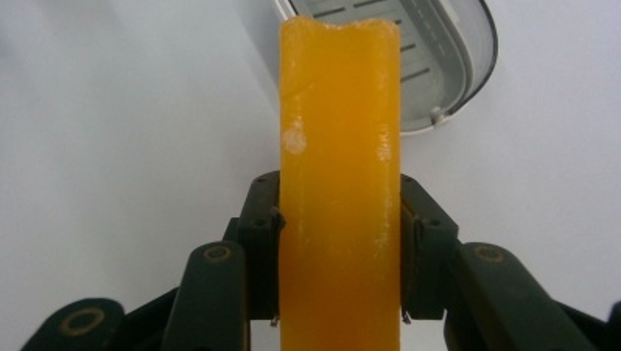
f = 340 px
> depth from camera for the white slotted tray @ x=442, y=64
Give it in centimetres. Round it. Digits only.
19
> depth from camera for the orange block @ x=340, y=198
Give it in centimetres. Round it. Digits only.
8
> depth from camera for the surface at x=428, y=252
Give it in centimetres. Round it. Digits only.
7
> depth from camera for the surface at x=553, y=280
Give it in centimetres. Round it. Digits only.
21
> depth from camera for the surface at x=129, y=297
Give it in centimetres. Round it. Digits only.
19
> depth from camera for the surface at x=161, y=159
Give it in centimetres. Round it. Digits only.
20
